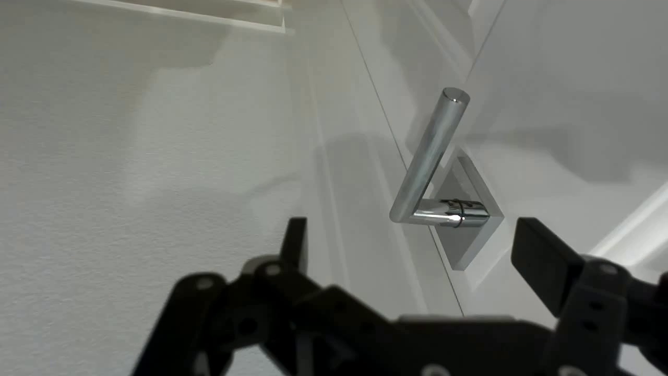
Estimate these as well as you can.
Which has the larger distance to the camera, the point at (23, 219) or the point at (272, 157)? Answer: the point at (272, 157)
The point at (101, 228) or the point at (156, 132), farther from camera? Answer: the point at (156, 132)
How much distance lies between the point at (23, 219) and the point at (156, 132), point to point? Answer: 20.3 centimetres
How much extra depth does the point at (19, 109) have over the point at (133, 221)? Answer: 7.2 centimetres
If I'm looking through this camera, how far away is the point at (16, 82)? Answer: 57.5 centimetres
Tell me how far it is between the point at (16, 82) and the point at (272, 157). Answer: 39.8 centimetres
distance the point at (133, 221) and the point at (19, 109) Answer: 26.1 centimetres
